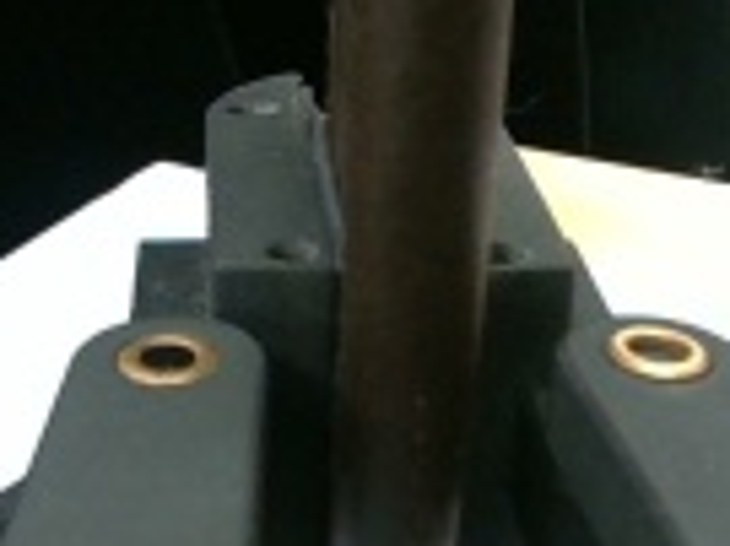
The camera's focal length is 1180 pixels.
Q1. Please report the distance between the lens and the spot at pixel (435, 435). [cm] Round it. Format: JSON
A1. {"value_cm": 8}

Q2. Quick one: depth of the spot at pixel (397, 175)? [cm] Round it. Format: JSON
A2. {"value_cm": 7}

Q3. Camera distance of the spot at pixel (283, 56)? [cm] Round it. Format: JSON
A3. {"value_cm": 152}

Q4. As seen in the photo, which lies farther from the camera: the spot at pixel (505, 483) or the spot at pixel (251, 8)? Format: JSON
A4. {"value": "spot at pixel (251, 8)"}

